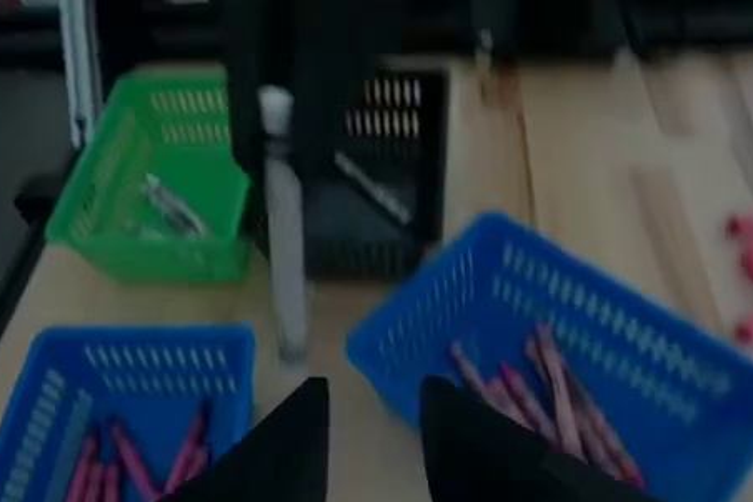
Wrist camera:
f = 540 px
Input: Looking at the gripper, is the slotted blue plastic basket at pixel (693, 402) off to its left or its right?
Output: Right, judging by the image.
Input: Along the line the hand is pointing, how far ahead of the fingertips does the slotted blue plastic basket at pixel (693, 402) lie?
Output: 12.4 centimeters from the fingertips.
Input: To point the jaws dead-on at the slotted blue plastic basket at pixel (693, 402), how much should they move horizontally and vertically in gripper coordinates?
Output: It's 16.1 centimeters right and 7.7 centimeters down.
